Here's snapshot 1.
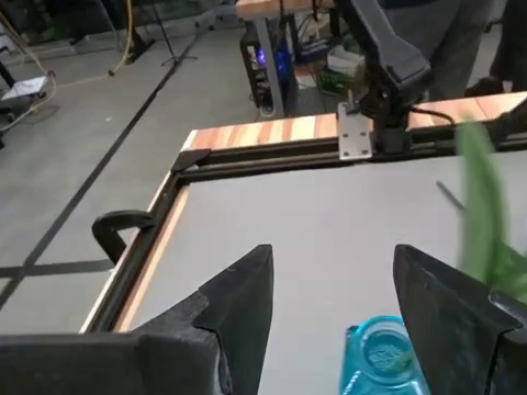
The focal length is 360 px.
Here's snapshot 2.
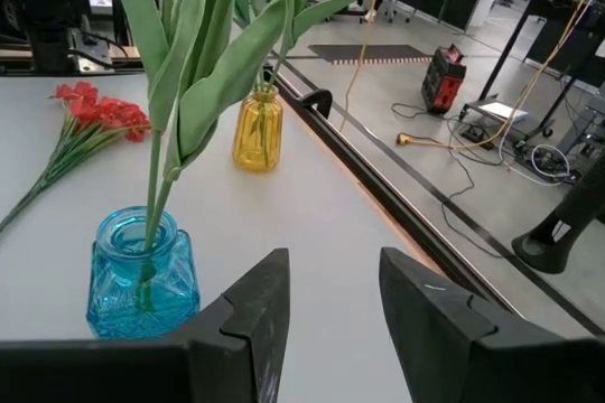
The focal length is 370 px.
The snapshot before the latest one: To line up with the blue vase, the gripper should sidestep right.
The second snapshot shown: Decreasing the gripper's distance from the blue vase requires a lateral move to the left.
